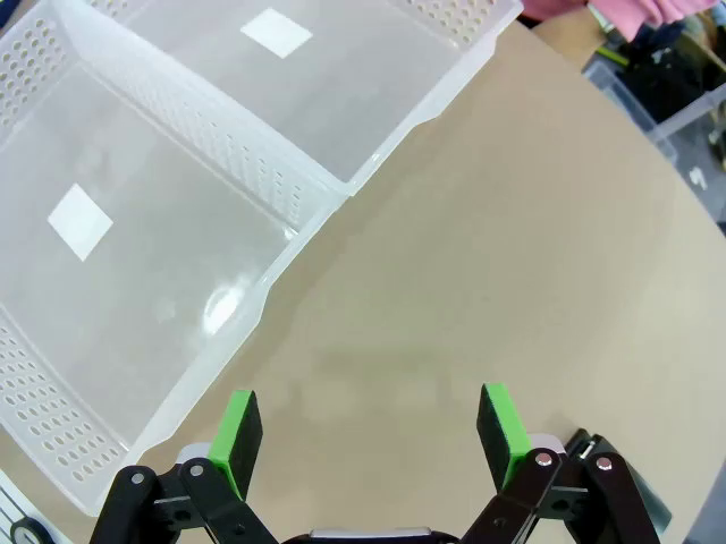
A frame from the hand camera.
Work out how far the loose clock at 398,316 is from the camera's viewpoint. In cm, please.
Not visible
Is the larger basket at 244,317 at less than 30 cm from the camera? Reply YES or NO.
YES
